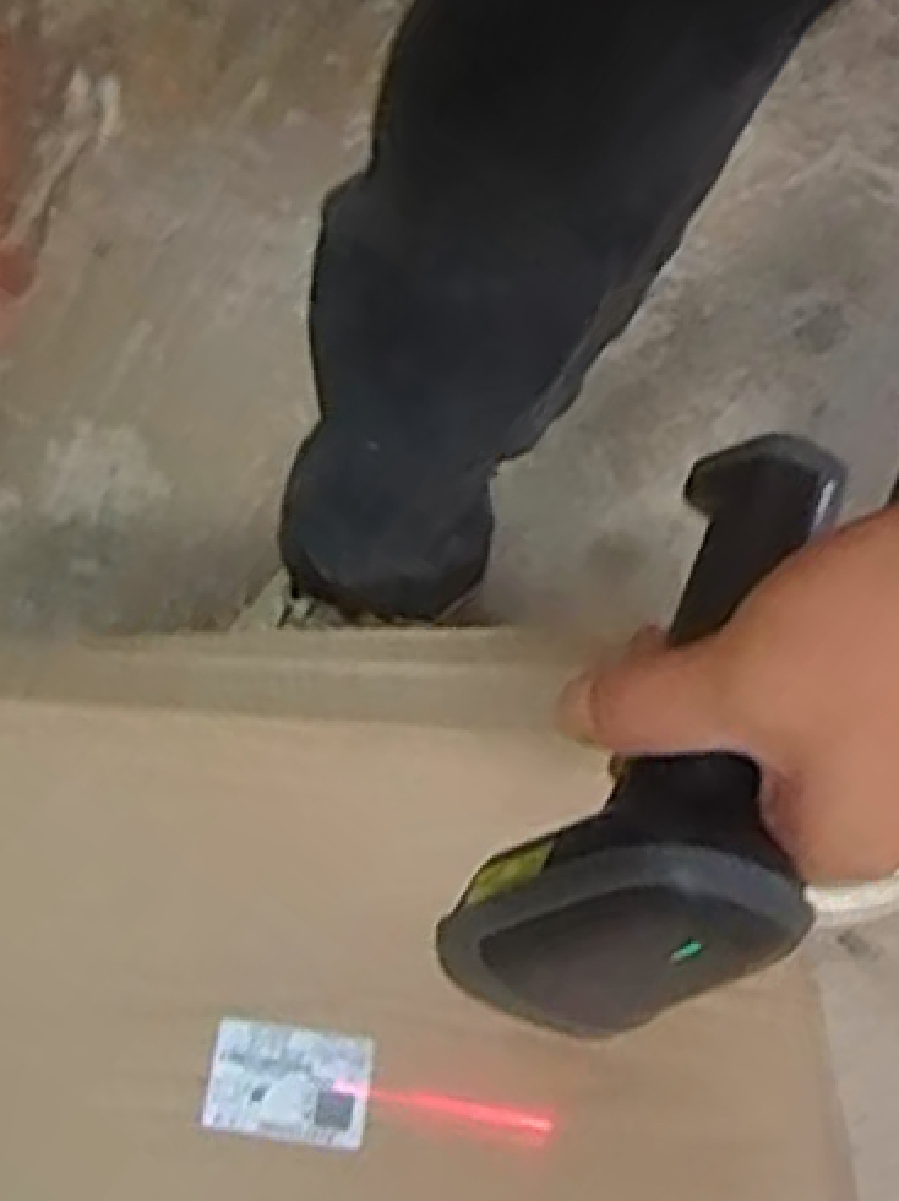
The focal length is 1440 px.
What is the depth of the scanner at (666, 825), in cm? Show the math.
Endpoints: (833, 453), (517, 1020)
True span ≈ 16.6 cm
Span in the image = sqrt((833 - 517)^2 + (1020 - 453)^2) = 649 px
Distance from the camera = focal length * true span / span in the image = 1440 * 16.6 / 649 = 36.8 cm
